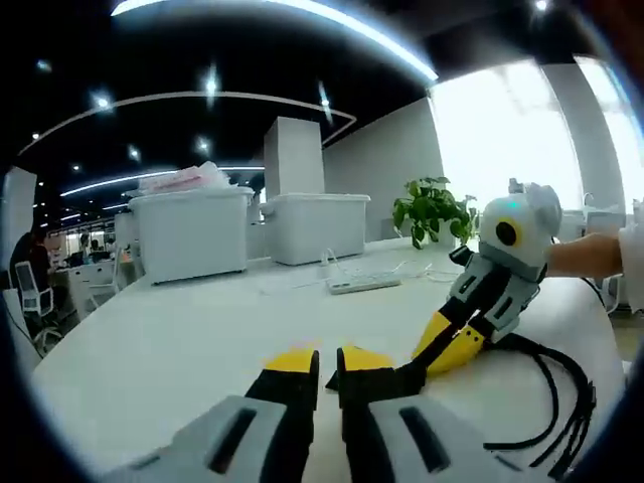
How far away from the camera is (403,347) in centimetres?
19.6

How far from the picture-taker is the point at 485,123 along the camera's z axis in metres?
1.672

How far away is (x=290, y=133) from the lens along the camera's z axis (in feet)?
9.398

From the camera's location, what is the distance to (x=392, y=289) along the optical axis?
1.278 ft

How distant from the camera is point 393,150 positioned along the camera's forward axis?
2920 mm

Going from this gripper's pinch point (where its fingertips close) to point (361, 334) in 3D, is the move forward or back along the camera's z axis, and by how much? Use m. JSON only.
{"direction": "forward", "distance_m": 0.112}

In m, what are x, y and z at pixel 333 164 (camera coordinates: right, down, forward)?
(0.094, -1.700, 4.246)

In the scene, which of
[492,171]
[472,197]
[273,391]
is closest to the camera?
[273,391]

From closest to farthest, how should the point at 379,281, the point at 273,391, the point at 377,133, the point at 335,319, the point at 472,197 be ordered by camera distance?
1. the point at 273,391
2. the point at 335,319
3. the point at 379,281
4. the point at 472,197
5. the point at 377,133

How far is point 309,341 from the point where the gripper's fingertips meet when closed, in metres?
0.124

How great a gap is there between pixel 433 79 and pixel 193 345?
318.5 centimetres

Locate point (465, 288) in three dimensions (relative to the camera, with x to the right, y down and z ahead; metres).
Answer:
(0.133, 0.042, 0.173)

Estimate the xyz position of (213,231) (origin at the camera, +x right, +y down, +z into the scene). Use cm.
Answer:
(-36.2, -4.2, 59.6)

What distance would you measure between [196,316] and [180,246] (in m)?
0.356

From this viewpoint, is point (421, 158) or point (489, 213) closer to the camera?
point (489, 213)

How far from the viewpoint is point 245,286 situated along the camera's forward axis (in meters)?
0.498

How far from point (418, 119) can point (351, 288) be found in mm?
3055

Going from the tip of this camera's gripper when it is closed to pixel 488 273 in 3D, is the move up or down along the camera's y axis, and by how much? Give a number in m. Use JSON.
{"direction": "up", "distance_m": 0.022}

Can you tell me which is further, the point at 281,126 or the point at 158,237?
the point at 281,126

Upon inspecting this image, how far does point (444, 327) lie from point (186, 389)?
239 mm

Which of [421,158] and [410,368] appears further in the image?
[421,158]

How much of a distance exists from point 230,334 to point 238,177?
5.724 m

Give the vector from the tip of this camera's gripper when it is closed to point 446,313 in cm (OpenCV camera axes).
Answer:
(11.0, 1.2, 4.1)

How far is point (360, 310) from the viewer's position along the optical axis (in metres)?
0.309

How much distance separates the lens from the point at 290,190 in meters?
2.905

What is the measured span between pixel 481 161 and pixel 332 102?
2.366m

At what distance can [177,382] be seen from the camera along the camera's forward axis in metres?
0.131
